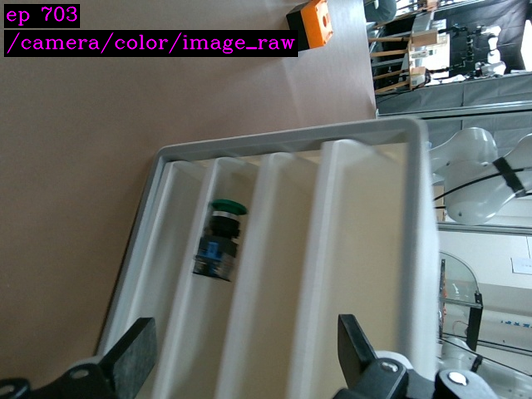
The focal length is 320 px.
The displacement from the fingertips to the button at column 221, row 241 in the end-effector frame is 4 centimetres left, 1 centimetre up and 16 centimetres forward.
